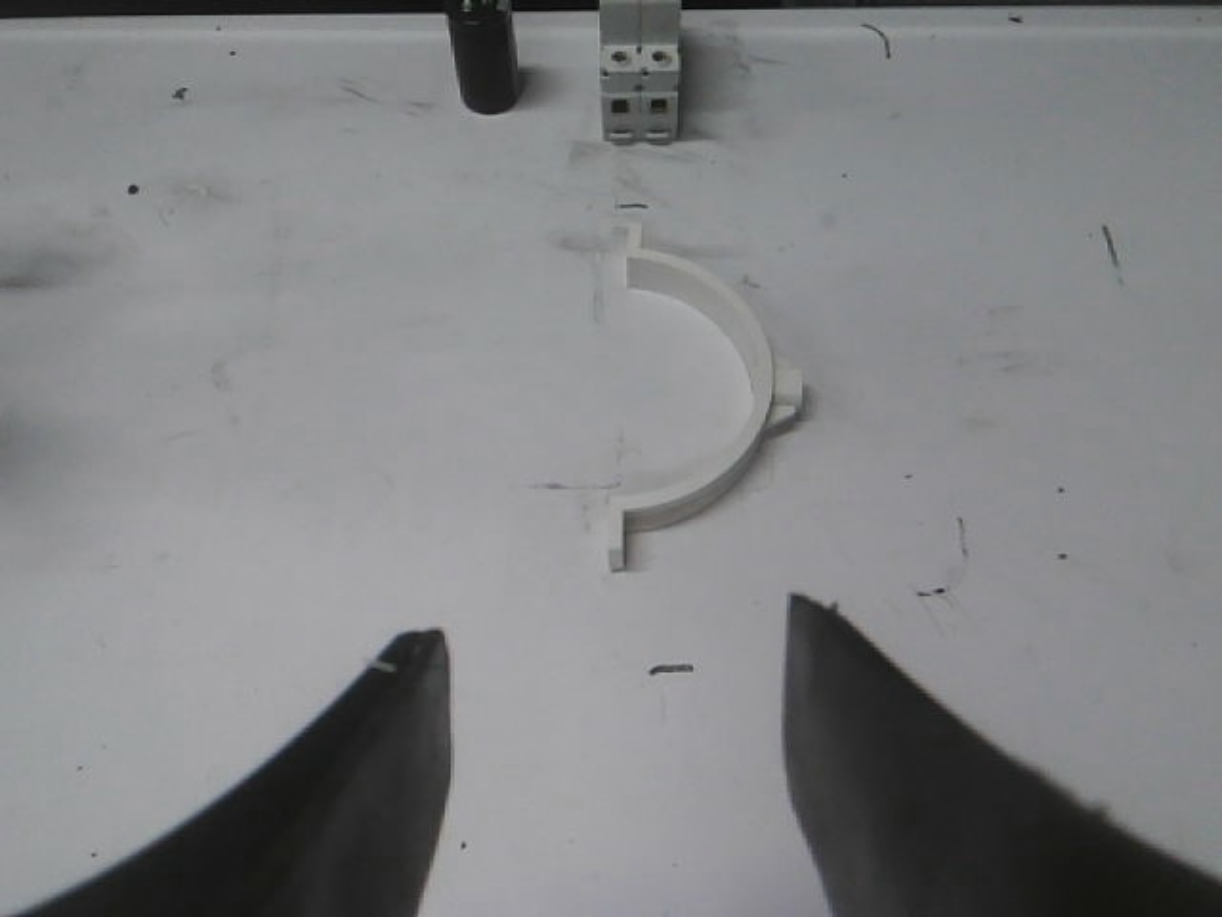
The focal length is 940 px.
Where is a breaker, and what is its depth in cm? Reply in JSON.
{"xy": [640, 79], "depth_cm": 41.9}
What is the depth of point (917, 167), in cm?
43.8
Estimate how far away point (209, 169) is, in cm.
45.0
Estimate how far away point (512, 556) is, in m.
0.351
